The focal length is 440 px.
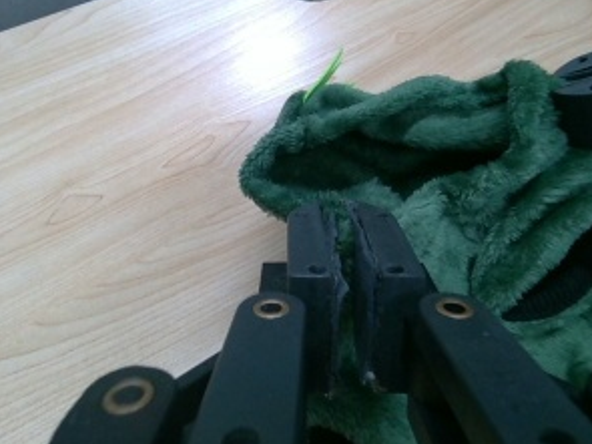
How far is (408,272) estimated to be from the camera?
3.03 inches

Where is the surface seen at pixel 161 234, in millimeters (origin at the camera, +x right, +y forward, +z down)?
(-71, 230, 6)

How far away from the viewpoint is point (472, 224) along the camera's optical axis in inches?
5.79

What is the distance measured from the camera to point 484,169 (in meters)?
0.147

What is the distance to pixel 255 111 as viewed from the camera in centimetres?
28.1

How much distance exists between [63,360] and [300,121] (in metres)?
0.150

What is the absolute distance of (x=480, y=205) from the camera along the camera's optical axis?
146 millimetres

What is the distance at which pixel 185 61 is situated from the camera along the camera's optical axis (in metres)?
0.307

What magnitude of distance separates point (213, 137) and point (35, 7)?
53.86 inches

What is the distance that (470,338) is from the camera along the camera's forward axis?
6.3 cm

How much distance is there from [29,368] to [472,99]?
214mm

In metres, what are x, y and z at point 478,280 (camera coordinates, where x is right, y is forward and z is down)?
(0.059, 0.141, 0.019)

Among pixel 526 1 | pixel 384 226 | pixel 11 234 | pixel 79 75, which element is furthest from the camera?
pixel 526 1

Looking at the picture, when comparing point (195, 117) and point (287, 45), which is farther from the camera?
point (287, 45)

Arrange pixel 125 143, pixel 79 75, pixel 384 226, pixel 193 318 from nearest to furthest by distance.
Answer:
1. pixel 384 226
2. pixel 193 318
3. pixel 125 143
4. pixel 79 75

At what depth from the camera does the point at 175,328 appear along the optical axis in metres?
0.203

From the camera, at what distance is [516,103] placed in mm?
142

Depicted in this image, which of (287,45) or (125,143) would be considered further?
(287,45)

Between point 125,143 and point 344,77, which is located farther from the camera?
point 344,77

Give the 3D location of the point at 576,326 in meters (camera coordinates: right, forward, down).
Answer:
(0.088, 0.136, 0.033)

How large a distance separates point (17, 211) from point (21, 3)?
1.400 metres

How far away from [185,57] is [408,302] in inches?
11.21

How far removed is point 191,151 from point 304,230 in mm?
186
